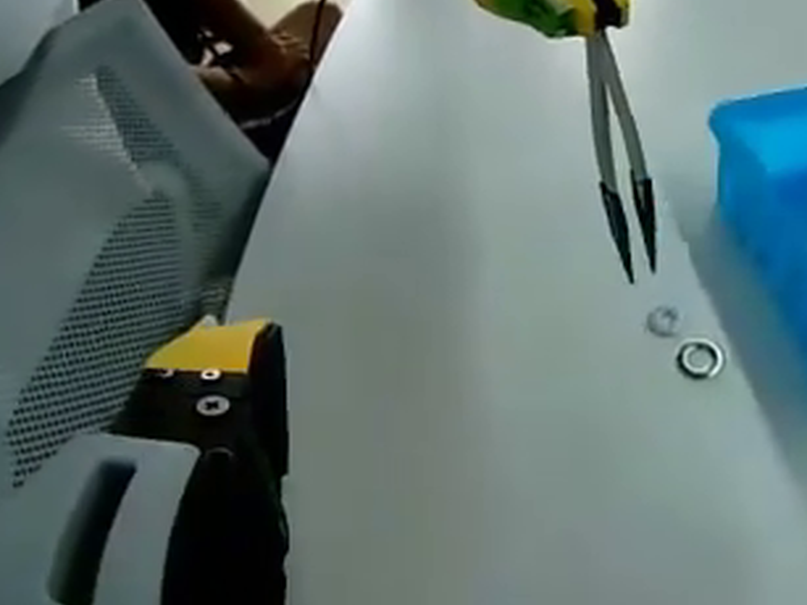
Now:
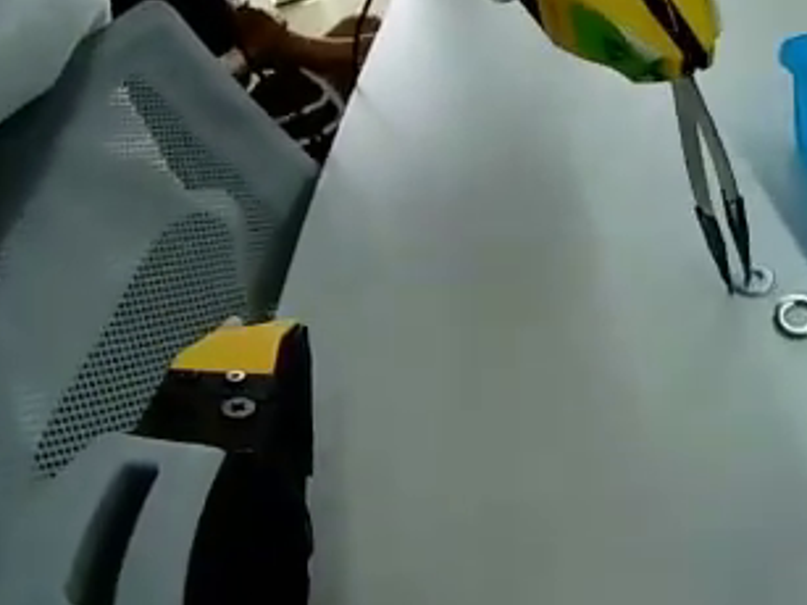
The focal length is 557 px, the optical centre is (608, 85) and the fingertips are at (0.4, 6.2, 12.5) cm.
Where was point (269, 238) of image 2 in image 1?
[219, 231]
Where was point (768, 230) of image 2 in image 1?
[681, 272]
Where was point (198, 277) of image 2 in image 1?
[152, 267]
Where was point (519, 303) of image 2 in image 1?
[449, 318]
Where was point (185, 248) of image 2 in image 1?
[141, 238]
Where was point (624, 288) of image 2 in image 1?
[543, 314]
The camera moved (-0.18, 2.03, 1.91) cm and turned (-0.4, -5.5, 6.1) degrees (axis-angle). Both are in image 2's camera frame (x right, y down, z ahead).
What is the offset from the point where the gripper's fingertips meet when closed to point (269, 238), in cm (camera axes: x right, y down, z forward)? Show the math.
In image 1: (219, 231)
Lens distortion: too large to triangulate
Depth by eye ≈ 27.1 cm
Right of the camera ≈ -19.6 cm
Down from the camera ≈ 8.9 cm
Offset = (right, down, depth) − fingertips = (-19.6, 8.9, 27.1) − (0.4, 6.2, 12.5) = (-20.0, 2.7, 14.6) cm
Between the fingers? no
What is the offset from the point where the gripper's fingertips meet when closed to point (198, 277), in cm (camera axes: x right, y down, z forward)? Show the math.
In image 1: (152, 267)
Lens distortion: too large to triangulate
Depth by eye ≈ 21.3 cm
Right of the camera ≈ -20.7 cm
Down from the camera ≈ 9.7 cm
Offset = (right, down, depth) − fingertips = (-20.7, 9.7, 21.3) − (0.4, 6.2, 12.5) = (-21.1, 3.5, 8.8) cm
Between the fingers? no
